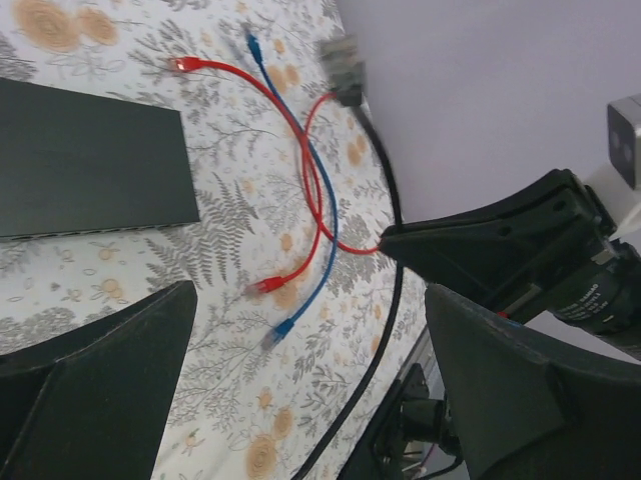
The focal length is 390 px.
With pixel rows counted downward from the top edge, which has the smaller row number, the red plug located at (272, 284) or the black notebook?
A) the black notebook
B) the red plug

A

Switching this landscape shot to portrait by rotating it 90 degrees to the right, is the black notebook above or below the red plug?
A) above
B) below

A

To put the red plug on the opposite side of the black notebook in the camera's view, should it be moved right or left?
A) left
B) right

A

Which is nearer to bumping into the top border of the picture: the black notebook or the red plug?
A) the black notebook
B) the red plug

A

